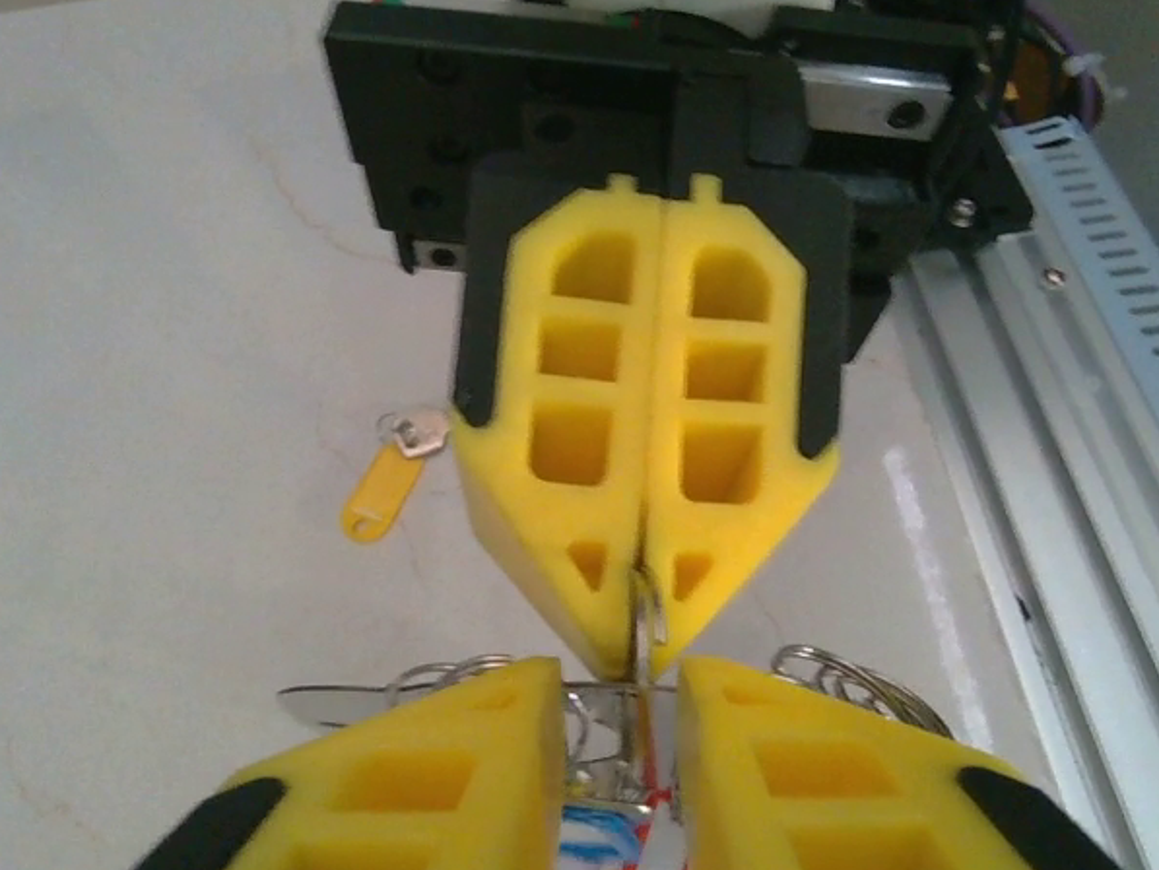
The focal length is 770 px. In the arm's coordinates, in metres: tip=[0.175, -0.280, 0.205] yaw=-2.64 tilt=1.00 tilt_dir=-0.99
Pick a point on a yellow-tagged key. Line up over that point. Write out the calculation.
Yellow-tagged key: at (410, 437)
Going straight down, the gripper lands at: (621, 696)
Error right in the image ≈ -0.117 m
Error up in the image ≈ 0.149 m
Image right, in the arm's axes = (cos(yaw), sin(yaw)) = (cos(-2.64), sin(-2.64)) = (-0.877, -0.481)
Image up, in the arm's axes = (-sin(yaw), cos(yaw)) = (0.481, -0.877)
Move = error right × image right + error up × image up = -0.117 × (-0.877, -0.481) + 0.149 × (0.481, -0.877) = (0.174, -0.074) m
Goal = tip + move = (0.175, -0.280) + (0.174, -0.074) = (0.349, -0.354) m
Length of the move = √(0.174² + (-0.074)²) = 0.189 m
Lined up before the move (within 0.02 m)? 0.189 ≥ 0.02, so no
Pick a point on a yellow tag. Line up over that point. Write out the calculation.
Yellow tag: at (389, 480)
Going straight down, the gripper lands at: (621, 696)
Error right in the image ≈ -0.123 m
Error up in the image ≈ 0.129 m
Image right, in the arm's axes = (cos(yaw), sin(yaw)) = (cos(-2.64), sin(-2.64)) = (-0.877, -0.481)
Image up, in the arm's axes = (-sin(yaw), cos(yaw)) = (0.481, -0.877)
Move = error right × image right + error up × image up = -0.123 × (-0.877, -0.481) + 0.129 × (0.481, -0.877) = (0.170, -0.054) m
Goal = tip + move = (0.175, -0.280) + (0.170, -0.054) = (0.345, -0.334) m
Length of the move = √(0.170² + (-0.054)²) = 0.178 m
Lined up before the move (within 0.02 m)? 0.178 ≥ 0.02, so no
